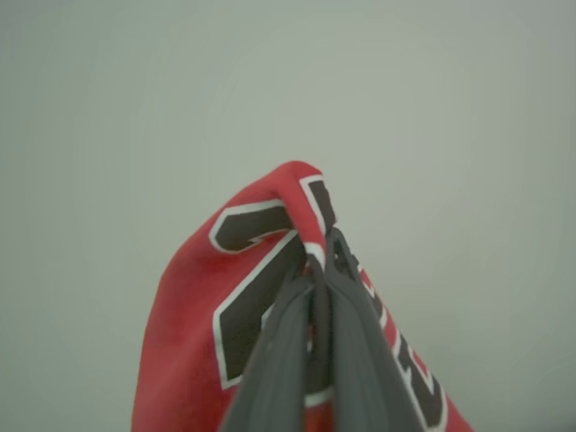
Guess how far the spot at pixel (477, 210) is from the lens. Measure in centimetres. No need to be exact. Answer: 44 cm
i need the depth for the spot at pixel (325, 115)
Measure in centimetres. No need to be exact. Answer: 41 cm
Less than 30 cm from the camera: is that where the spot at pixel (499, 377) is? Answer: nope
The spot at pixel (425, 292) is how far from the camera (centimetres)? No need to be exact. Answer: 46 cm
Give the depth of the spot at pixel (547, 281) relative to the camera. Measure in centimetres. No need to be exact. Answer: 47 cm
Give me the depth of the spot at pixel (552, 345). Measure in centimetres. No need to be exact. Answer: 48 cm
